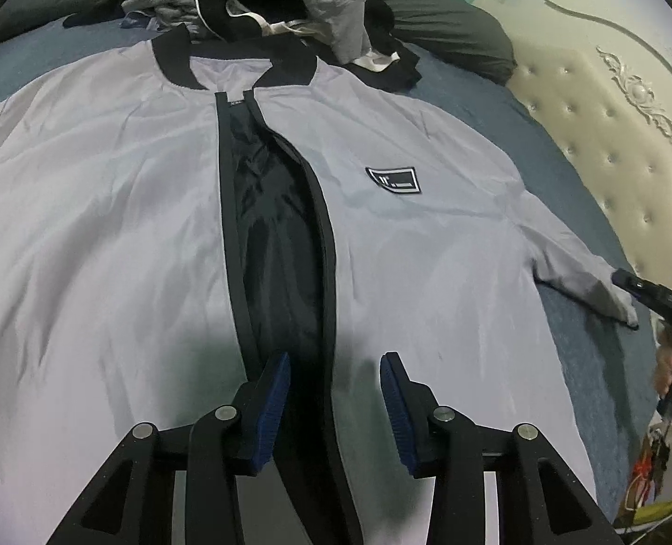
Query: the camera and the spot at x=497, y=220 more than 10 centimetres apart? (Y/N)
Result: Y.
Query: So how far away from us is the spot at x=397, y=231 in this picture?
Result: 0.191 metres.
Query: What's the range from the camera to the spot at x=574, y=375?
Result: 0.222 metres.
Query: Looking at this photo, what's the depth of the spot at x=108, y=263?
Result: 0.105 metres.
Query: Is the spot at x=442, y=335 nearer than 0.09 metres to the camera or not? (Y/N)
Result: N.
